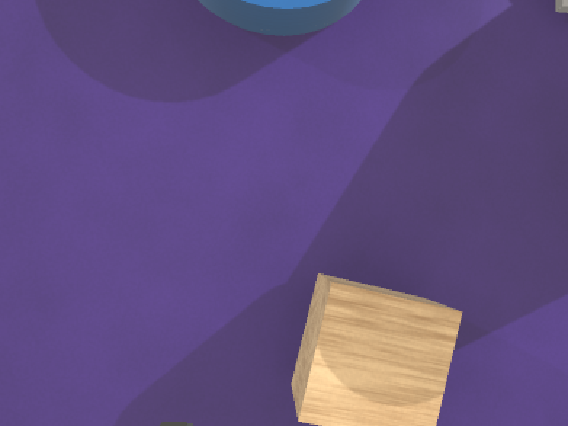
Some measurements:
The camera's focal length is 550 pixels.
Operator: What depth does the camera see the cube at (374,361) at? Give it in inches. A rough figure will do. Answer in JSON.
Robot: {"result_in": 5}
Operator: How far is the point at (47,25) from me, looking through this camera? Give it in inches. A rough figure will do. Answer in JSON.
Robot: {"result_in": 6}
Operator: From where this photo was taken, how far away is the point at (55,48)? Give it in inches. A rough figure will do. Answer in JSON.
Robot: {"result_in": 6}
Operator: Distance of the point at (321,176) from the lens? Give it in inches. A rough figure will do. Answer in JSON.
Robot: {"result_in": 6}
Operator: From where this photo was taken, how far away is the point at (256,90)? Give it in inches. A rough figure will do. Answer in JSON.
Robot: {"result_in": 6}
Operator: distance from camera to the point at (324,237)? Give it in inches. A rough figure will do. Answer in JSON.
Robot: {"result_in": 6}
